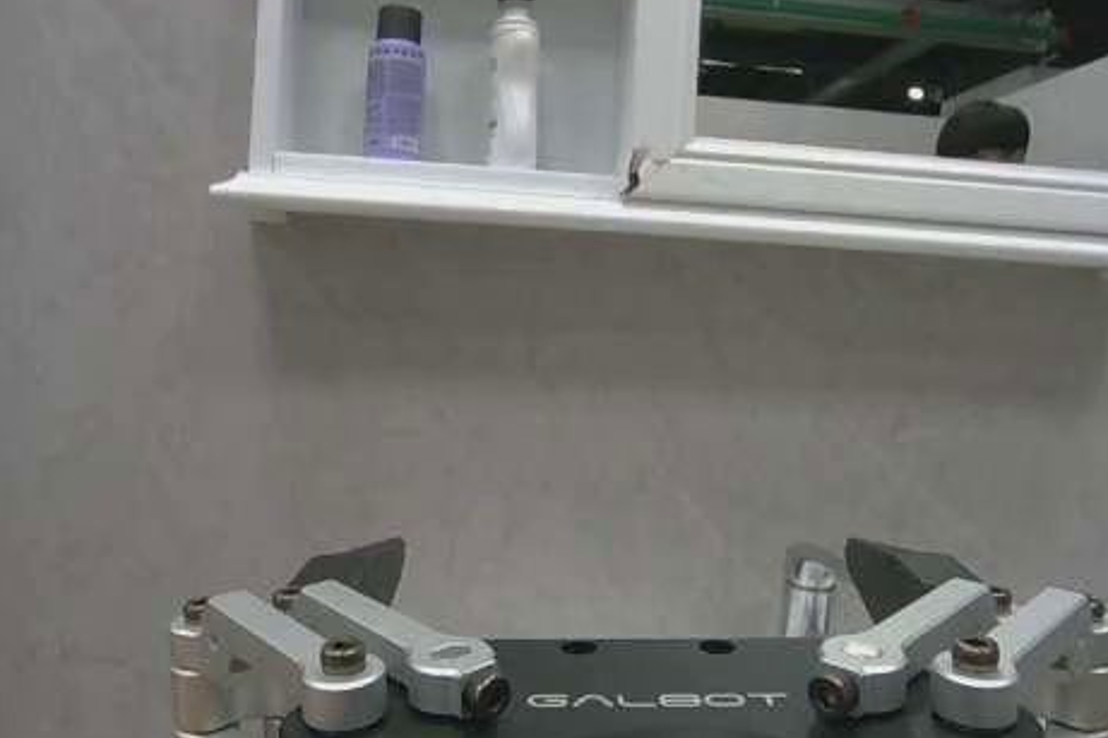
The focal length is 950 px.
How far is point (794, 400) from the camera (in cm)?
83.8
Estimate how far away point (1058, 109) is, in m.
0.781
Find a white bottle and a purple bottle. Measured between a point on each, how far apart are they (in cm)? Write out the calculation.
White bottle: at (513, 37), depth ≈ 72.9 cm
Purple bottle: at (395, 68), depth ≈ 70.9 cm
Offset across the image ≈ 9.2 cm
Depth offset = 72.9 - 70.9 = 2.0 cm
Straight-line distance = √(offset across the image² + depth offset²) = √(9.2² + 2.0²) = 9.4 cm
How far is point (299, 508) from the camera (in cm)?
78.7
